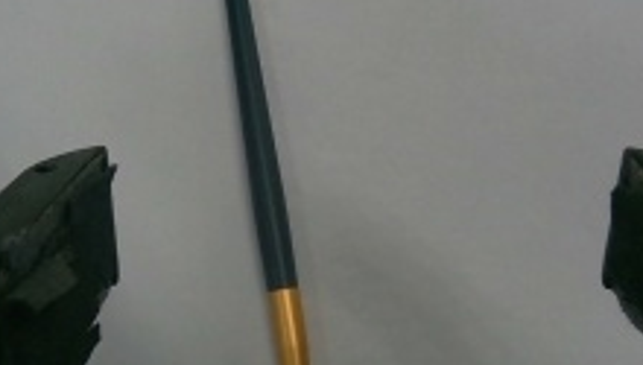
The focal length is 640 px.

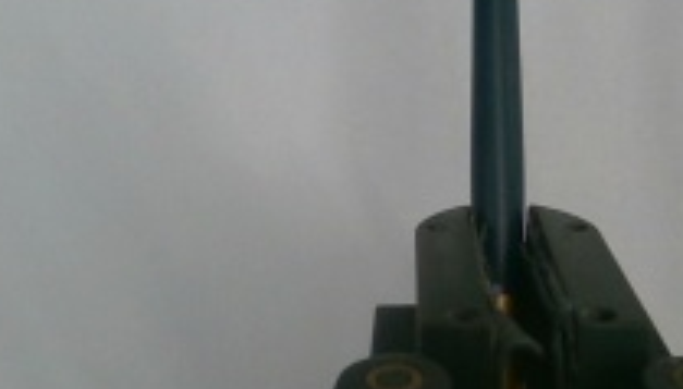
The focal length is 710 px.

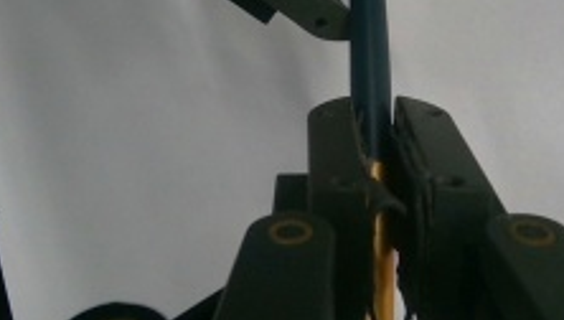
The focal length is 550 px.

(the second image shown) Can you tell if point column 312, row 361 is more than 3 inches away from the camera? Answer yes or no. yes
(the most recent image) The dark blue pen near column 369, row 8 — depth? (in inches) The dark blue pen near column 369, row 8 is at a depth of 3.6 inches.
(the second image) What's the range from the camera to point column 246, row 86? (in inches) Point column 246, row 86 is at a depth of 7.3 inches.
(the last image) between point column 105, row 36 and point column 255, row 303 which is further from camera Of the two, point column 105, row 36 and point column 255, row 303, the farther is point column 105, row 36.
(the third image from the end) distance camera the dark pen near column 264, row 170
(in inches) Measured from the camera, the dark pen near column 264, row 170 is 6.3 inches away.
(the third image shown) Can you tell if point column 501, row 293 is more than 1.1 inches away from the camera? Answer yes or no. yes
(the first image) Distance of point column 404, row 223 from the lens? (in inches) Seen from the camera, point column 404, row 223 lies at a depth of 6.4 inches.
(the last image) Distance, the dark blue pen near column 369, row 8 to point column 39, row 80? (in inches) The distance separating the dark blue pen near column 369, row 8 and point column 39, row 80 is roughly 5.3 inches.
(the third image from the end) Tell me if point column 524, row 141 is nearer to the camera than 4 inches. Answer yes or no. no
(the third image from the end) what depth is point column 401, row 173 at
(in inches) The depth of point column 401, row 173 is 6.6 inches.
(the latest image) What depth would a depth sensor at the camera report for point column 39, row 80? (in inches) Along the camera's viewing axis, point column 39, row 80 is 7.4 inches out.
